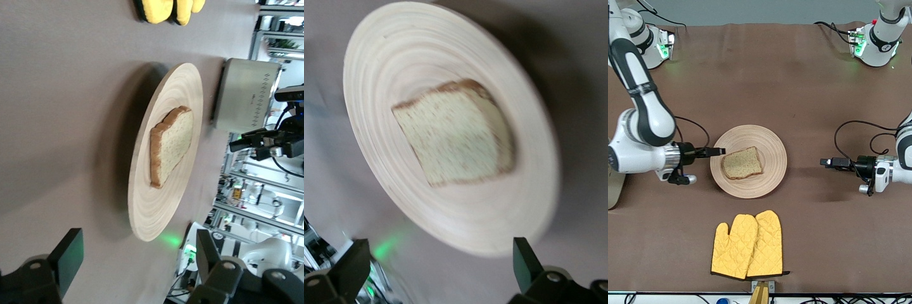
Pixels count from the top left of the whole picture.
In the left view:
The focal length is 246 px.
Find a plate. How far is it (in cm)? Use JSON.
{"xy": [159, 209], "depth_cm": 46.7}
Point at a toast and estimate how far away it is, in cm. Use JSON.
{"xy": [171, 145], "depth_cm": 42.8}
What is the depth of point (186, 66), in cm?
36.9
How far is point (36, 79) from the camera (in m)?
0.190
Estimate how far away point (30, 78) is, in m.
0.185
